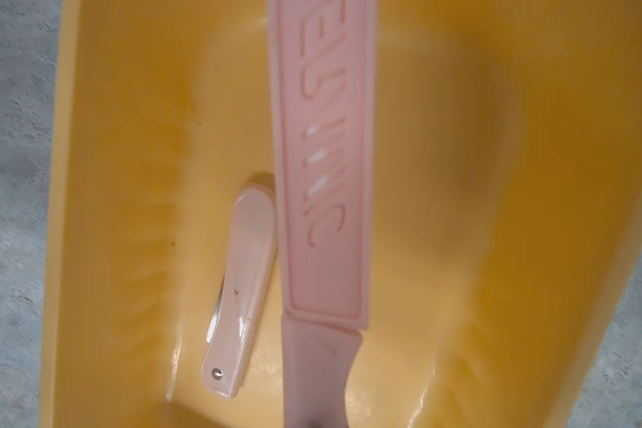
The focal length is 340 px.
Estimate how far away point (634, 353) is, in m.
0.162
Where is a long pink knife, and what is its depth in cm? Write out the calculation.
Location: (323, 147)
Opposite edges: (279, 240), (369, 242)
Apparent size = sqrt((369 - 279)^2 + (242 - 240)^2) = 90 px
Real size: about 1.9 cm
Distance = focal length * real size / apparent size = 340 * 1.9 / 90 = 7.2 cm
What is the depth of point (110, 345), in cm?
14.9
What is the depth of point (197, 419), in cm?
19.6
